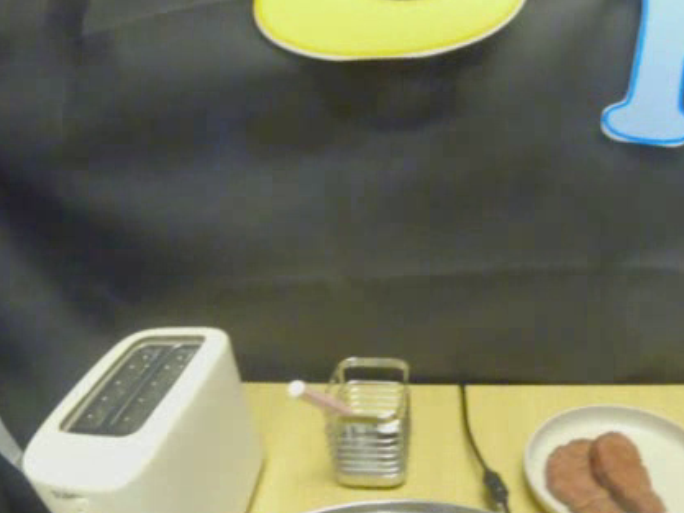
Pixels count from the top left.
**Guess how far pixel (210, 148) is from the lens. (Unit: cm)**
around 58.2 cm

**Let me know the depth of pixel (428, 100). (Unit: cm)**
around 52.1 cm

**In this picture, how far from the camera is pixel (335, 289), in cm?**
around 62.6 cm

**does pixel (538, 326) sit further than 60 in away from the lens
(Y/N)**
N

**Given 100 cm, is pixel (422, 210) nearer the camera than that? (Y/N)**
Y

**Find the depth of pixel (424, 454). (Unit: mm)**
around 519 mm

